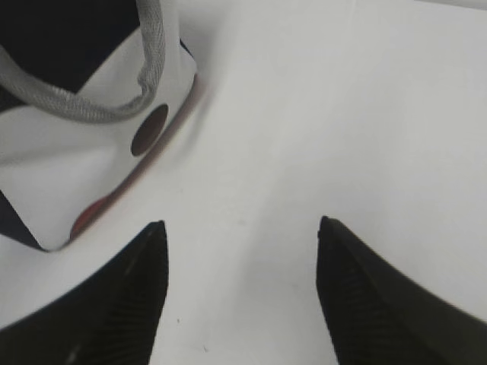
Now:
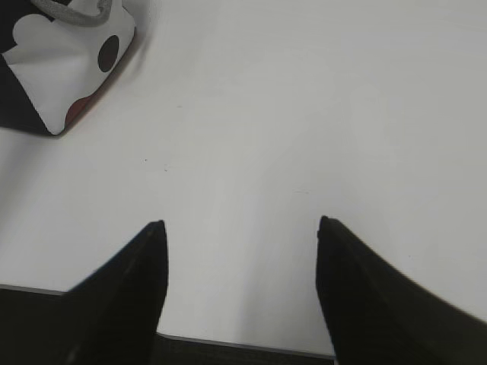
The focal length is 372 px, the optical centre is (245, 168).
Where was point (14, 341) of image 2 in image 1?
on the gripper
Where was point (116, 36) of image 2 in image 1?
[163, 105]
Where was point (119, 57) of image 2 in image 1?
[165, 126]
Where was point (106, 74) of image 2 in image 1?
[141, 156]
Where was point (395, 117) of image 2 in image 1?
out of view
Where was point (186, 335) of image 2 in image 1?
out of view
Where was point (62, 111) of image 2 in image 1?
[68, 222]
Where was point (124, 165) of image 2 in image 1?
hidden
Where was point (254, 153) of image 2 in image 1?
hidden
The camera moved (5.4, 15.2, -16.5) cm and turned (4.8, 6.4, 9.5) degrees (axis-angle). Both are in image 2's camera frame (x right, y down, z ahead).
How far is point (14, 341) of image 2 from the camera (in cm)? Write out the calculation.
Same point in image 1: it moves with the camera, so can't triangulate
Estimated depth ≈ 6.1 cm
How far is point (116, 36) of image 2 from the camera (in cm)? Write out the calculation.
Same point in image 1: (163, 105)
Lens distortion: small
Without the rotation = (163, 105) rotated by (-4.8, -6.4, -9.5) degrees = (112, 153)
Disparity in y = 153 - 36 = 117 px
Pixels from centre = 153 - 168 = -15 px
Depth = (focal length * move down - pixels from centre * move ahead) / disparity = (372 * 15.2 - (-15) * (-16.5)) / 117 = (5654.4 - 247.5) / 117 = 5406.9 / 117 = 46.2 cm
